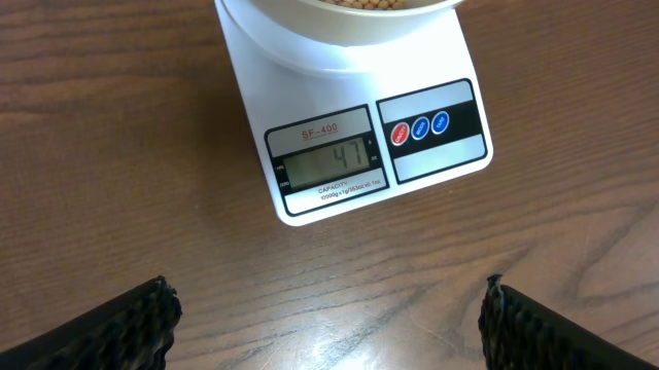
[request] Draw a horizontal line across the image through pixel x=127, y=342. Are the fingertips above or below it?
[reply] above
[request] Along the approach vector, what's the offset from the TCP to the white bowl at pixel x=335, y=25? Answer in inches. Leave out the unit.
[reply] 3.4
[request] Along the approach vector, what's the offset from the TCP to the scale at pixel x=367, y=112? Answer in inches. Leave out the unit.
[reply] 5.4
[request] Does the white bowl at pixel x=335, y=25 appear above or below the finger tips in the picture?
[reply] above
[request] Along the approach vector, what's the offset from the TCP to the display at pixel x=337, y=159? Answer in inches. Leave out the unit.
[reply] 4.9
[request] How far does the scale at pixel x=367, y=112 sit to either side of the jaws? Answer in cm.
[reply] right by 2.3
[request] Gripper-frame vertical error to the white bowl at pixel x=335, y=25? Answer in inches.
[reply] up by 2.8
